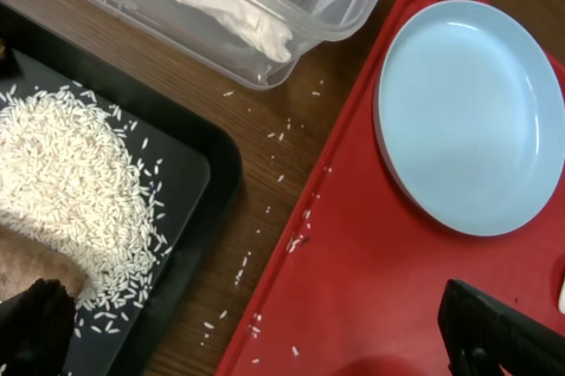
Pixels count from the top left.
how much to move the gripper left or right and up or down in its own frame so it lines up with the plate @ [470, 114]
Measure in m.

Move the gripper 0.177 metres right and 0.029 metres down.

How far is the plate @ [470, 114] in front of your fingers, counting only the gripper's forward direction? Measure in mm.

Close to 231 millimetres.

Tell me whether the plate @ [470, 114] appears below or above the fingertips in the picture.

In the picture, the plate @ [470, 114] is above the fingertips.

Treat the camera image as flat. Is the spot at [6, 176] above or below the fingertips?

In the camera image, the spot at [6, 176] is above the fingertips.

